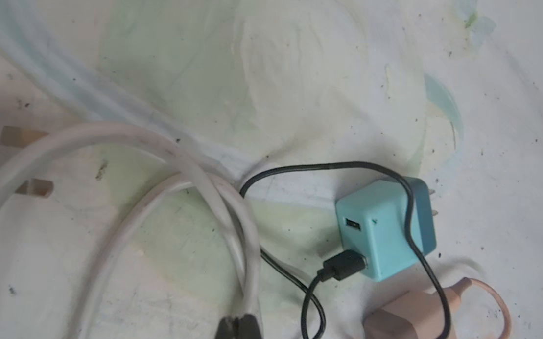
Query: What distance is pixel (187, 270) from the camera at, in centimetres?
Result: approximately 15.2 cm
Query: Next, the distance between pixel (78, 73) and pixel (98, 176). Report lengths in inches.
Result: approximately 1.5 in
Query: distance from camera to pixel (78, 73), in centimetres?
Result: approximately 12.2 cm
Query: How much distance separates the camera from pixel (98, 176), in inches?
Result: approximately 5.1 in
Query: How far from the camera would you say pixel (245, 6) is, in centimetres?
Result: approximately 15.5 cm
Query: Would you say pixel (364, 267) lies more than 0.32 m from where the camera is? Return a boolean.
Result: false
